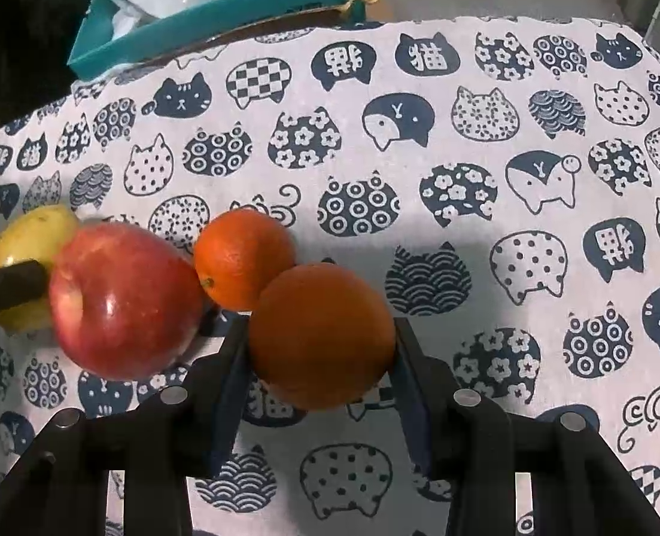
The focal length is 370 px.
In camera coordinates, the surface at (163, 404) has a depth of 7.0 centimeters.
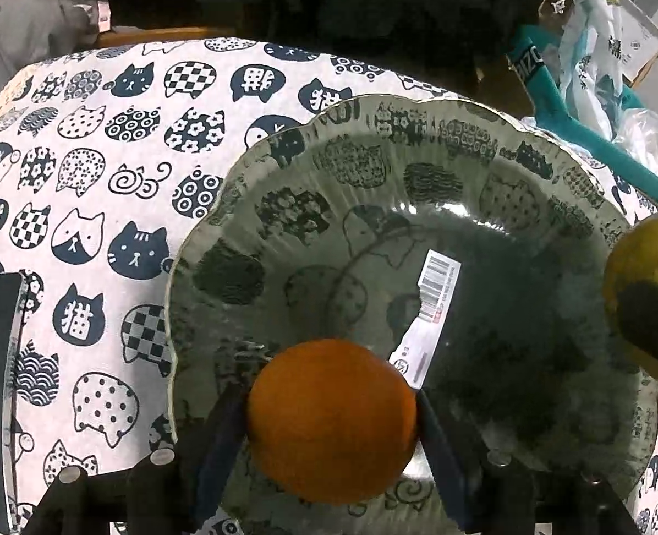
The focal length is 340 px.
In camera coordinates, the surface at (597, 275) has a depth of 15.5 centimeters.
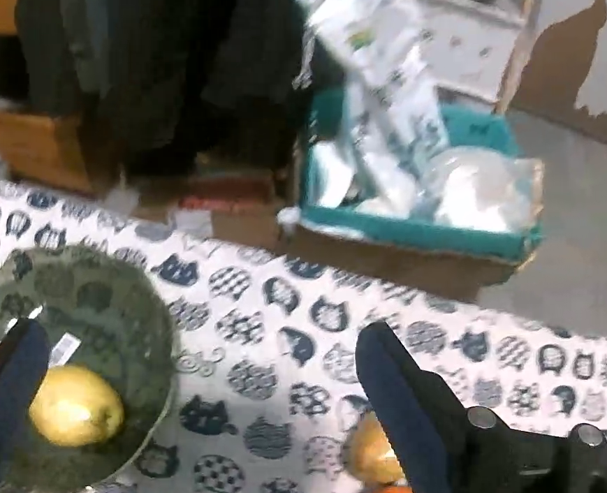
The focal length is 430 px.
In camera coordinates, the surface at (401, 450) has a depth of 9.0 centimeters.
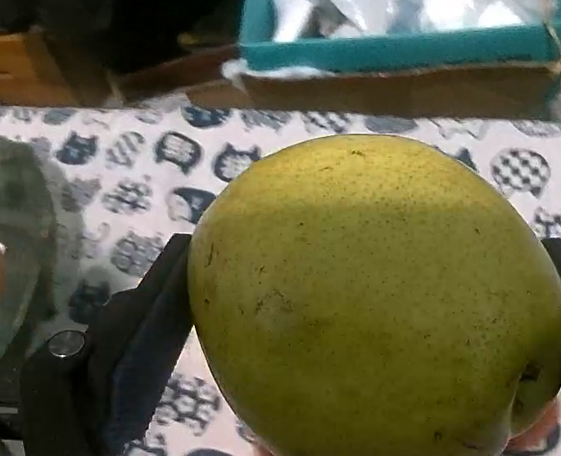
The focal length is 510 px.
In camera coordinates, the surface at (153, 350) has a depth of 8.8 centimeters.
